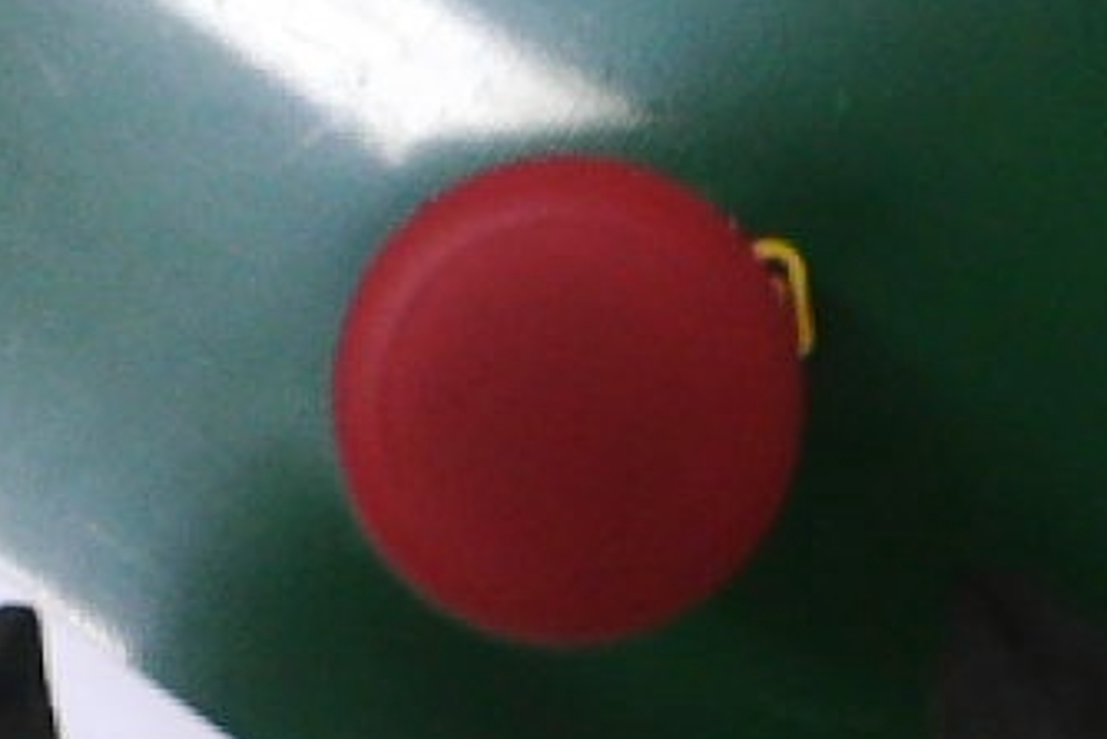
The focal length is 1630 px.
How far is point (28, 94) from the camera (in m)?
0.20
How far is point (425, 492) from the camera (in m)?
0.14
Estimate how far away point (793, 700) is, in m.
0.20
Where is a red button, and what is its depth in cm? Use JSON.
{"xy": [571, 376], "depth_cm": 14.3}
